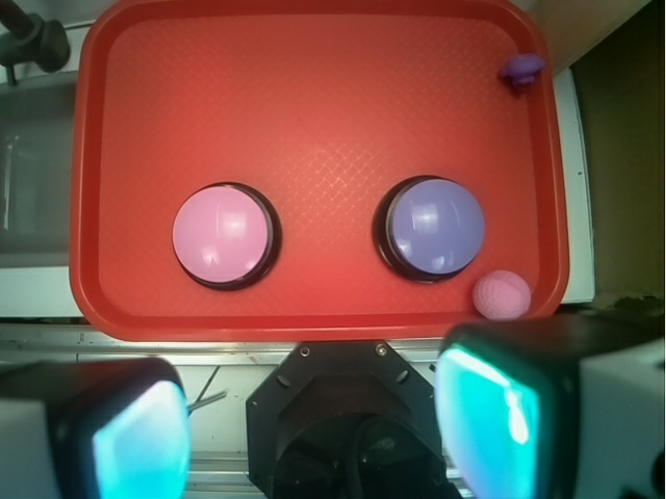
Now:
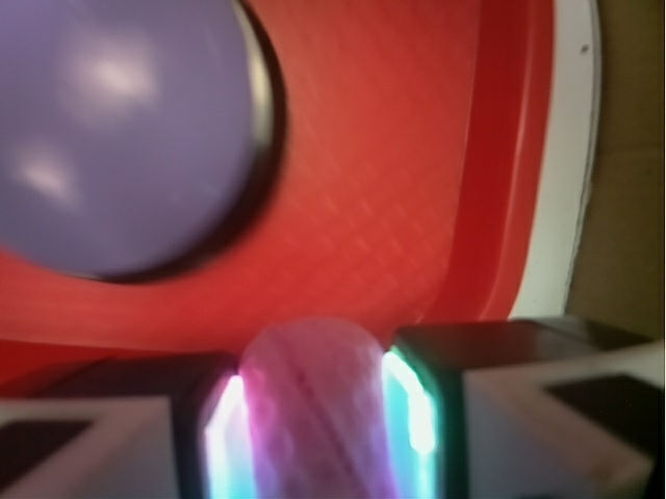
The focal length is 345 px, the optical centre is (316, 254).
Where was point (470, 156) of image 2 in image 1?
[538, 226]
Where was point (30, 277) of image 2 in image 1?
[383, 288]
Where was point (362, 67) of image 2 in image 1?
[493, 201]
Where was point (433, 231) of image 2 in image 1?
[529, 257]
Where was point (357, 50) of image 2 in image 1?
[491, 196]
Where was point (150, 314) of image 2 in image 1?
[427, 299]
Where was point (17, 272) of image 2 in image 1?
[378, 287]
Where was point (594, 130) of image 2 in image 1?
[590, 206]
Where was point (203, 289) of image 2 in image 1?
[445, 287]
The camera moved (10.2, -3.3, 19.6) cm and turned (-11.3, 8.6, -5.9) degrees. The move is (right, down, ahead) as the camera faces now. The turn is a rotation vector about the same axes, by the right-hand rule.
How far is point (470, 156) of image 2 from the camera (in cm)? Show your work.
Same point in image 1: (538, 226)
Lens distortion: too large to triangulate
Depth: about 11.4 cm
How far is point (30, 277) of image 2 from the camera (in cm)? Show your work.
Same point in image 1: (383, 288)
Lens distortion: too large to triangulate
Depth: about 10.1 cm
